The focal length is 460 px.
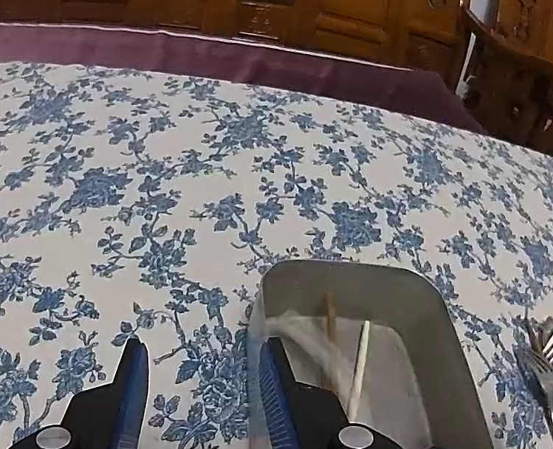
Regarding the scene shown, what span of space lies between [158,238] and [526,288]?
0.349 meters

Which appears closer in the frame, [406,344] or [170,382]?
[170,382]

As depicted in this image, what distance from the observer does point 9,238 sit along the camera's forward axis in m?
0.303

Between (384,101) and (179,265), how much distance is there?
0.787m

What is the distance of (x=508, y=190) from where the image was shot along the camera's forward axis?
551 millimetres

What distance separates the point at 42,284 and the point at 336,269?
198 millimetres

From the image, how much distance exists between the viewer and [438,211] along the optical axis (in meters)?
0.462

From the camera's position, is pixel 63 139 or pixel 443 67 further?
pixel 443 67

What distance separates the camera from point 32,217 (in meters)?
0.326

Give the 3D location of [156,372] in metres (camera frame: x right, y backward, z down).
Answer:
(-0.070, -0.253, 0.088)

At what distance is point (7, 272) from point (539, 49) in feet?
5.072

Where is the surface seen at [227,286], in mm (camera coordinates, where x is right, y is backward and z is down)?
(-34, -319, 44)

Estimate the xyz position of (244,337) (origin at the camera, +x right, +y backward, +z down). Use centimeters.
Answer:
(-2.0, -28.7, 7.3)

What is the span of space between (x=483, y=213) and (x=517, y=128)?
0.560 metres

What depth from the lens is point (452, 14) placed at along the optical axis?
116.6cm

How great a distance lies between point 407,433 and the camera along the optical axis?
25.6cm

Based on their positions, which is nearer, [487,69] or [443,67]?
[487,69]

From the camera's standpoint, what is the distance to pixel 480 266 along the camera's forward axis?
40.7 cm

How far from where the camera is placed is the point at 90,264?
0.303m

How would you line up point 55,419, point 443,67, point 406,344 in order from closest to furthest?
1. point 55,419
2. point 406,344
3. point 443,67

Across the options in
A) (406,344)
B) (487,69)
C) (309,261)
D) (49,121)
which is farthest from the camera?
(487,69)

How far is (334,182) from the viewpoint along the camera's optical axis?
0.459m

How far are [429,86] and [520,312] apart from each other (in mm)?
908
